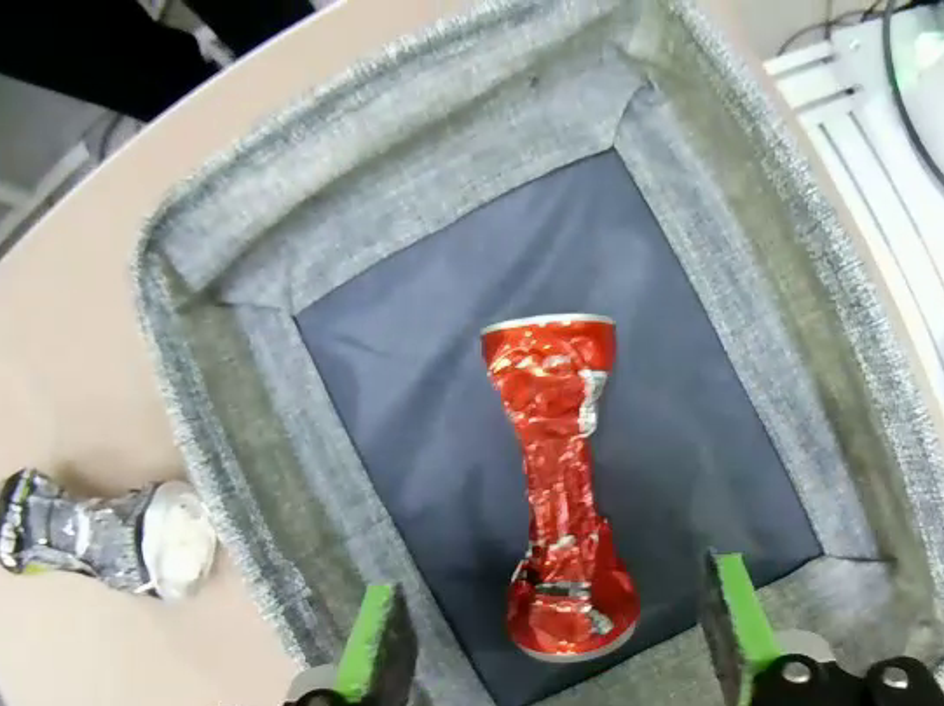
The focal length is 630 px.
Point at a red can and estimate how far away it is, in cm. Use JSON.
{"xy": [560, 506], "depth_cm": 21.9}
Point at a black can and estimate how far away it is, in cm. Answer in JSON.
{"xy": [84, 532], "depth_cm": 24.3}
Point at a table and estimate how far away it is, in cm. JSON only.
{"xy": [75, 312], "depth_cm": 28.3}
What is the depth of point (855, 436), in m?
0.240
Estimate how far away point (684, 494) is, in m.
0.261
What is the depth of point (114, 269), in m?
0.281
